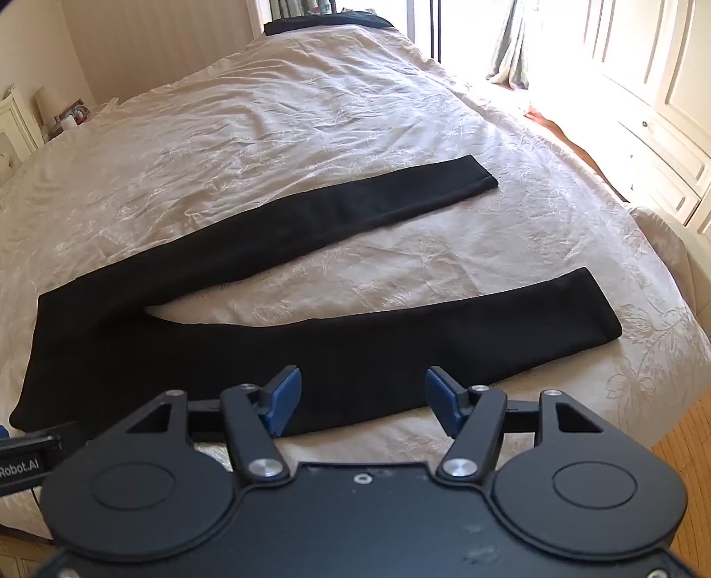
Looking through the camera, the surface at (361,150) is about 21.5 in away.
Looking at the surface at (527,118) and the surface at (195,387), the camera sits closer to the surface at (195,387).
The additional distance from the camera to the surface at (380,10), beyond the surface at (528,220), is 60.1 in.
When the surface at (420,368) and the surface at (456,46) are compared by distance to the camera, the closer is the surface at (420,368).
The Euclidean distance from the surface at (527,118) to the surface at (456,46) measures 35.4 in.
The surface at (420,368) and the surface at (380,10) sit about 113.0 in from each other.
